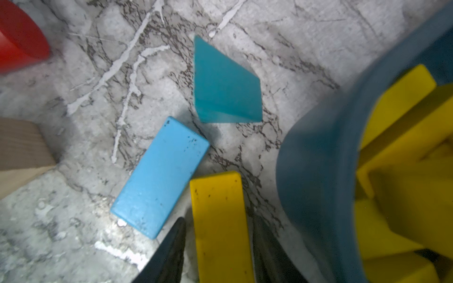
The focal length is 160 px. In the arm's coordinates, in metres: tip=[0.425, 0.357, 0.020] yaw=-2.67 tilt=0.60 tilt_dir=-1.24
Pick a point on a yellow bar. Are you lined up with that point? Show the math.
Yellow bar: pixel (216, 193)
Where the gripper would land if it went straight down: (221, 227)
Error right in the image ≈ -0.004 m
Error up in the image ≈ 0.020 m
Image right, in the arm's axes = (cos(yaw), sin(yaw)) = (cos(-2.67), sin(-2.67)) = (-0.891, -0.454)
Image up, in the arm's axes = (-sin(yaw), cos(yaw)) = (0.454, -0.891)
Move = error right · image right + error up · image up = -0.004 · (-0.891, -0.454) + 0.020 · (0.454, -0.891) = (0.013, -0.016) m
New position = tip + move = (0.425, 0.357) + (0.013, -0.016) = (0.438, 0.341) m
Distance to move = √(0.013² + (-0.016)²) = 0.021 m
Lined up (within 0.02 m)? 0.021 ≥ 0.02, so no
